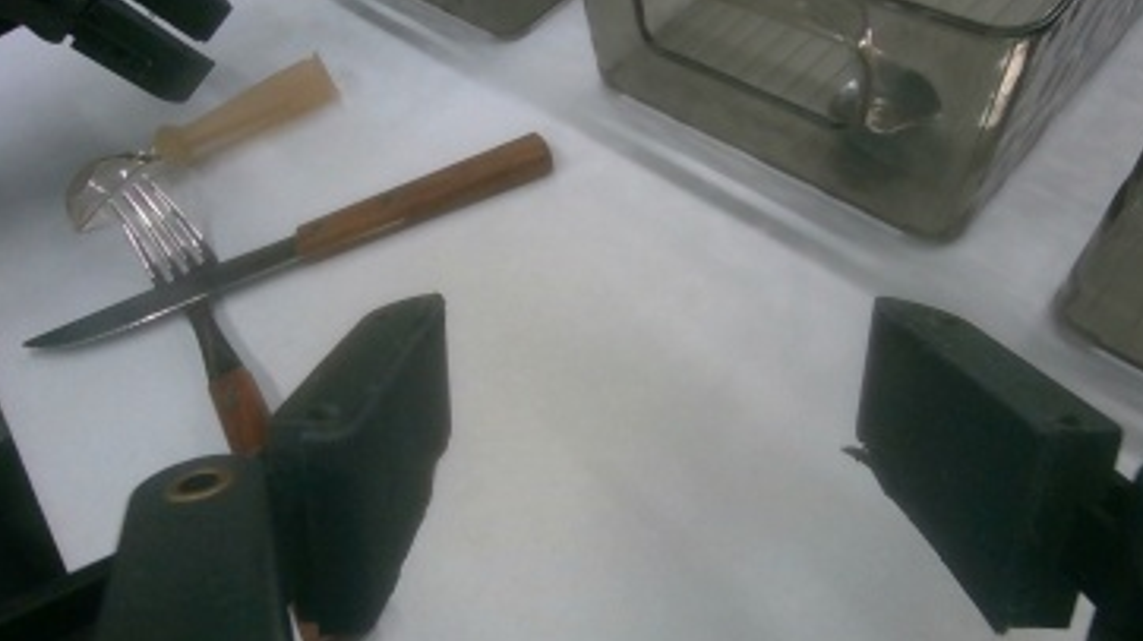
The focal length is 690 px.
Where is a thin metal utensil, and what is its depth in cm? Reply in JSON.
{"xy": [298, 89], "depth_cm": 30.1}
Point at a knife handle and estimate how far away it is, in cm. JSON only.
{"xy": [506, 165], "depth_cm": 25.0}
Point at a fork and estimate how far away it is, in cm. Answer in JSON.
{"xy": [172, 251], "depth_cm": 26.7}
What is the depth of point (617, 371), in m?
0.205
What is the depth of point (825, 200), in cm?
22.7
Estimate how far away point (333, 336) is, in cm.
23.2
